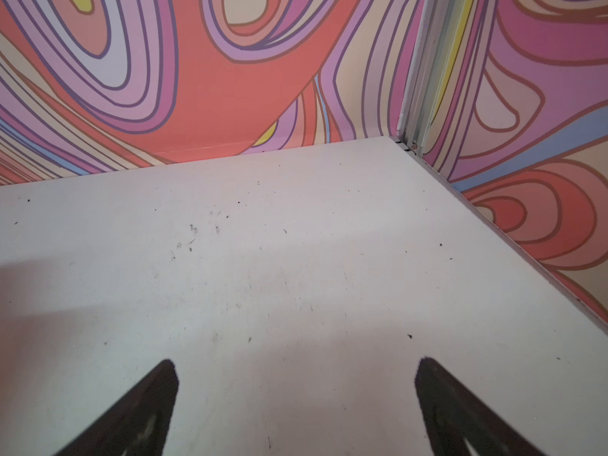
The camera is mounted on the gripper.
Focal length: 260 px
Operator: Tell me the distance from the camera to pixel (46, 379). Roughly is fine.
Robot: Pixel (46, 379) sits 0.17 m from the camera.
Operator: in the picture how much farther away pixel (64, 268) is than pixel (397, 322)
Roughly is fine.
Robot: The range offset of pixel (64, 268) beyond pixel (397, 322) is 0.04 m.
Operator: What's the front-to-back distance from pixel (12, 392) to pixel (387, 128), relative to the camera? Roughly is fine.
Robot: Relative to pixel (12, 392), pixel (387, 128) is further back by 0.30 m.
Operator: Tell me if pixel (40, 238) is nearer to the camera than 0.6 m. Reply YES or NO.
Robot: YES
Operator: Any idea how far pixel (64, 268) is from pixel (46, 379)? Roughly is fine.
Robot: The distance of pixel (64, 268) from pixel (46, 379) is about 0.11 m.
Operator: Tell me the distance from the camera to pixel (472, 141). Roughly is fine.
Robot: The image puts pixel (472, 141) at a depth of 0.36 m.
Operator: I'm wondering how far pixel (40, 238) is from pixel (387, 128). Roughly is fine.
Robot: The distance from pixel (387, 128) to pixel (40, 238) is 0.51 m.
